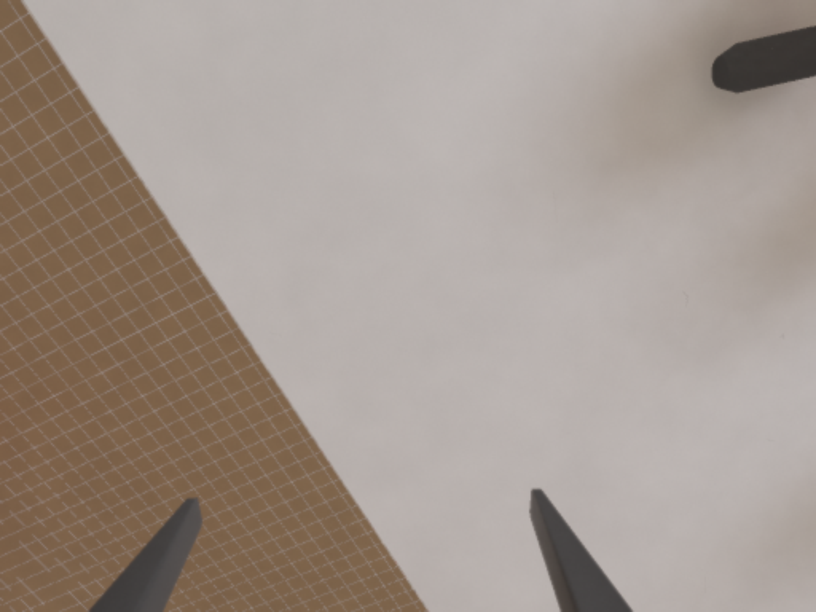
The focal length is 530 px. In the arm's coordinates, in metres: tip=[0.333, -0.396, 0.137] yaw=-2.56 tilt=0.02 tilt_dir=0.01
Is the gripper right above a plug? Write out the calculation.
Plug: pixel (767, 61)
Where the gripper would land: (383, 321)
Gap right in the picture ≈ 0.148 m
Gap up in the picture ≈ 0.110 m
Picture right, in the arm's axes = (cos(yaw), sin(yaw)) = (cos(-2.56), sin(-2.56)) = (-0.836, -0.549)
Picture up, in the arm's axes = (-sin(yaw), cos(yaw)) = (0.549, -0.836)
Move = gap right × picture right + gap up × picture up = 0.148 × (-0.836, -0.549) + 0.110 × (0.549, -0.836) = (-0.063, -0.173) m
Goal = tip + move = (0.333, -0.396) + (-0.063, -0.173) = (0.270, -0.569) m
Distance to move = √((-0.063)² + (-0.173)²) = 0.184 m
Lined up (within 0.02 m)? 0.184 ≥ 0.02, so no
